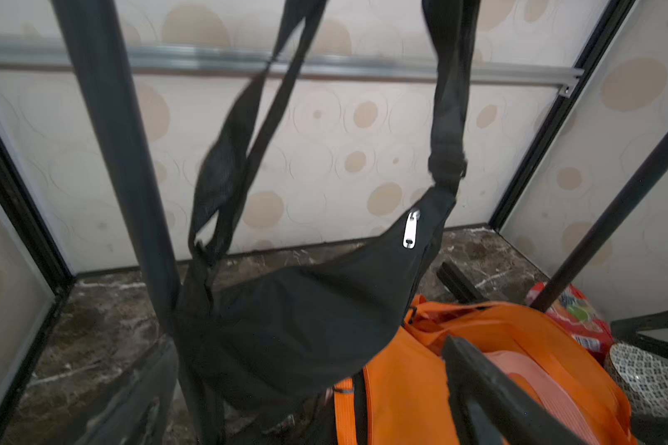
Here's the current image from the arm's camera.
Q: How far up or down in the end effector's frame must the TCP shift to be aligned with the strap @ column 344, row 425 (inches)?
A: 12.8 in down.
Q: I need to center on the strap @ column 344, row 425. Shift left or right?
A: Right.
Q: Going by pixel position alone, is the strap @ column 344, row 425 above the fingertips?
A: No.
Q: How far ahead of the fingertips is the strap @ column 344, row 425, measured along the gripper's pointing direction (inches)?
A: 5.3 in.
